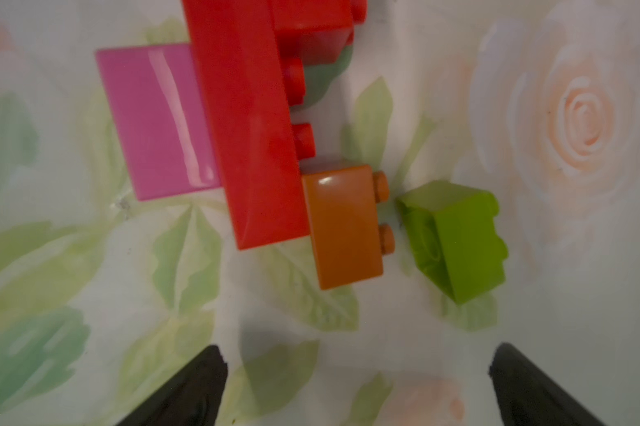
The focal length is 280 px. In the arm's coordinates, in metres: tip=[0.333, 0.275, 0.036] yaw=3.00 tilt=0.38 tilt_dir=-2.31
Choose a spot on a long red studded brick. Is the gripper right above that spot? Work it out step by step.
Long red studded brick: pixel (244, 102)
Spot straight below the gripper: (347, 313)
Gap right in the picture ~ -0.032 m
Gap up in the picture ~ 0.076 m
Picture right, in the arm's axes = (cos(yaw), sin(yaw)) = (cos(3.00), sin(3.00)) = (-0.990, 0.141)
Picture up, in the arm's axes = (-sin(yaw), cos(yaw)) = (-0.141, -0.990)
Move = gap right * picture right + gap up * picture up = -0.032 * (-0.990, 0.141) + 0.076 * (-0.141, -0.990) = (0.021, -0.080) m
Target = tip + move = (0.333, 0.275) + (0.021, -0.080) = (0.354, 0.195) m
Distance to move = sqrt(0.021**2 + (-0.080)**2) = 0.083 m
Lined up (within 0.02 m)? 0.083 >= 0.02, so no
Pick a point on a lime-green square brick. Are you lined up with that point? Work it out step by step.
Lime-green square brick: pixel (457, 238)
Spot straight below the gripper: (347, 313)
Gap right in the picture ~ 0.031 m
Gap up in the picture ~ 0.039 m
Picture right, in the arm's axes = (cos(yaw), sin(yaw)) = (cos(3.00), sin(3.00)) = (-0.990, 0.141)
Picture up, in the arm's axes = (-sin(yaw), cos(yaw)) = (-0.141, -0.990)
Move = gap right * picture right + gap up * picture up = 0.031 * (-0.990, 0.141) + 0.039 * (-0.141, -0.990) = (-0.036, -0.034) m
Target = tip + move = (0.333, 0.275) + (-0.036, -0.034) = (0.297, 0.241) m
Distance to move = sqrt((-0.036)**2 + (-0.034)**2) = 0.050 m
Lined up (within 0.02 m)? 0.050 >= 0.02, so no
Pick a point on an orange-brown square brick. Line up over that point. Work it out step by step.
Orange-brown square brick: pixel (342, 221)
Spot straight below the gripper: (347, 313)
Gap right in the picture ~ -0.008 m
Gap up in the picture ~ 0.046 m
Picture right, in the arm's axes = (cos(yaw), sin(yaw)) = (cos(3.00), sin(3.00)) = (-0.990, 0.141)
Picture up, in the arm's axes = (-sin(yaw), cos(yaw)) = (-0.141, -0.990)
Move = gap right * picture right + gap up * picture up = -0.008 * (-0.990, 0.141) + 0.046 * (-0.141, -0.990) = (0.001, -0.047) m
Target = tip + move = (0.333, 0.275) + (0.001, -0.047) = (0.334, 0.228) m
Distance to move = sqrt(0.001**2 + (-0.047)**2) = 0.047 m
Already lined up (within 0.02 m)? 0.047 >= 0.02, so no
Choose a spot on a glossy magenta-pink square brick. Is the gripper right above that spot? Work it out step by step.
Glossy magenta-pink square brick: pixel (154, 118)
Spot straight below the gripper: (347, 313)
Gap right in the picture ~ -0.054 m
Gap up in the picture ~ 0.072 m
Picture right, in the arm's axes = (cos(yaw), sin(yaw)) = (cos(3.00), sin(3.00)) = (-0.990, 0.141)
Picture up, in the arm's axes = (-sin(yaw), cos(yaw)) = (-0.141, -0.990)
Move = gap right * picture right + gap up * picture up = -0.054 * (-0.990, 0.141) + 0.072 * (-0.141, -0.990) = (0.043, -0.079) m
Target = tip + move = (0.333, 0.275) + (0.043, -0.079) = (0.376, 0.196) m
Distance to move = sqrt(0.043**2 + (-0.079)**2) = 0.090 m
Lined up (within 0.02 m)? 0.090 >= 0.02, so no
